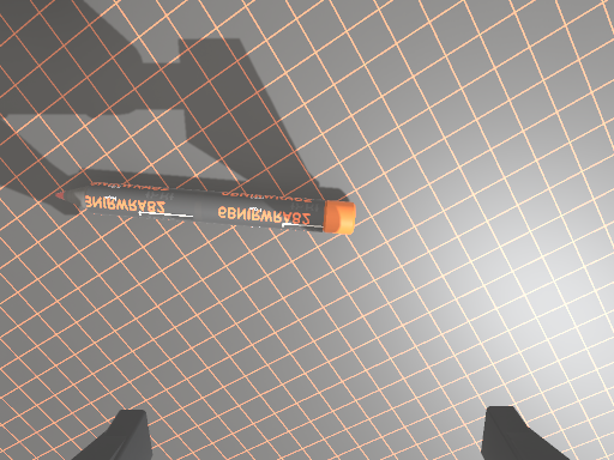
Prompt: What distance is the point at (19, 316) from the camera at? Report lengths in millimeters. Number only.
Response: 202

Prompt: Need to know the nearer one: the point at (470, 41) or the point at (386, 222).
Response: point at (470, 41)

Prompt: Is it the point at (330, 368) or the point at (515, 210) that's farther from the camera?
Response: point at (330, 368)

Prompt: Quick one: how much further out is the point at (77, 288) than the marker at pixel (215, 207)? Report lengths in millimeters. Number only.
Response: 31

Prompt: Estimate the camera's range to the point at (349, 259). Report lengths in millimeters. Number only.
Response: 184

Prompt: what is distance between the point at (349, 259) and the marker at pixel (215, 207)
Report lengths in millimeters. Number only.
Response: 65

